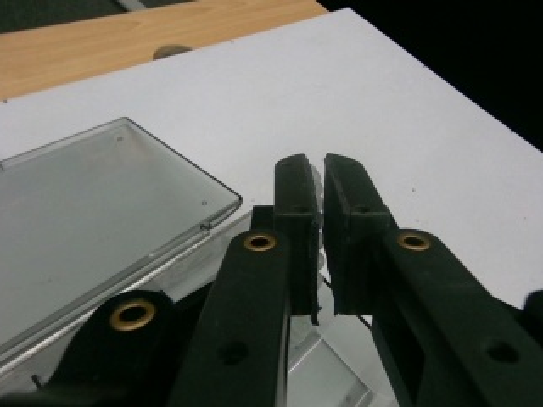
The estimated depth of point (67, 333) from the camera is 0.156 m.
Straight-line distance, point (367, 233) to point (85, 53): 0.341 m.
Seen from the camera, point (367, 233) lies at a depth of 0.082 m.
How much farther point (85, 53) is than point (386, 260) from the camera: 0.258 m.
Measured in 3D, the distance from point (90, 295) to point (67, 333) is 0.017 m.
In camera coordinates, point (306, 358) has a depth of 0.206 m.
Of point (331, 34) and point (90, 295), nearest the camera position is point (90, 295).
